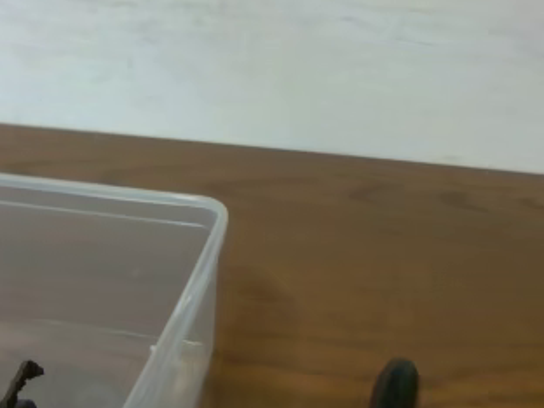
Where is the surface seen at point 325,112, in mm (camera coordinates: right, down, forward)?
(57, -95, 596)

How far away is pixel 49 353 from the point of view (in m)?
0.340

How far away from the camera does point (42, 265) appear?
35.7 cm

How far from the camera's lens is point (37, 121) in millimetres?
645

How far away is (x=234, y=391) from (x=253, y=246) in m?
0.154

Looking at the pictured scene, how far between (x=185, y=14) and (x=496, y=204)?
0.348 m

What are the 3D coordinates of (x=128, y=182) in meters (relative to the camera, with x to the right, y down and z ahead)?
(-0.134, -0.020, 0.549)

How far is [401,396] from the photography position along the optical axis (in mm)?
311

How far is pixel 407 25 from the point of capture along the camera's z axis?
534 mm

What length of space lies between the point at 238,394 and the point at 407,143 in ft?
1.216

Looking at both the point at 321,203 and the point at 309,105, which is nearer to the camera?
the point at 321,203

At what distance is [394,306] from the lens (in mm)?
392

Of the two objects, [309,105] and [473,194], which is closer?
[473,194]

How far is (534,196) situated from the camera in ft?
1.804

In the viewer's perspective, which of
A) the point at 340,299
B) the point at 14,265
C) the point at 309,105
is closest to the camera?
the point at 14,265

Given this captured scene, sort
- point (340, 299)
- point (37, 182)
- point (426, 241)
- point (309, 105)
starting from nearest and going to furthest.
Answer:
point (37, 182), point (340, 299), point (426, 241), point (309, 105)

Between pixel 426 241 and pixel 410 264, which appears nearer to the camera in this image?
pixel 410 264

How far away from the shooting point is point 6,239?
1.145 ft

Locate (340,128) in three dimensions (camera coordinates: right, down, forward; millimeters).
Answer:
(74, -80, 603)

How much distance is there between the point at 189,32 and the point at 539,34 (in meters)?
0.335

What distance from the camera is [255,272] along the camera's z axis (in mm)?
424

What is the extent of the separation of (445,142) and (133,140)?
33.9 centimetres

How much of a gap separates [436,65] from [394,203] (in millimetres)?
144
